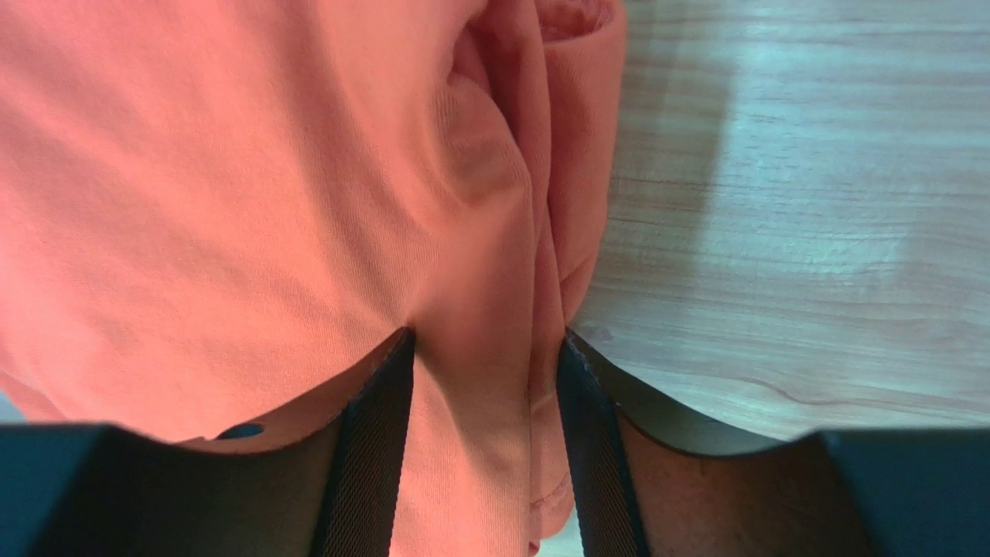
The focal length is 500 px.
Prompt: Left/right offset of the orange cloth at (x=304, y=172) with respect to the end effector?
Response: That's 5.0 cm to the left.

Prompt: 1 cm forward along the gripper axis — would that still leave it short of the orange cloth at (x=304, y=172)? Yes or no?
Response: yes

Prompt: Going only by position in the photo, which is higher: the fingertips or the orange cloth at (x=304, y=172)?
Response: In the photo, the orange cloth at (x=304, y=172) appears higher than the fingertips.

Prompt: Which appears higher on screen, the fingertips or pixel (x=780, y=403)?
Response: The fingertips are higher in the image.

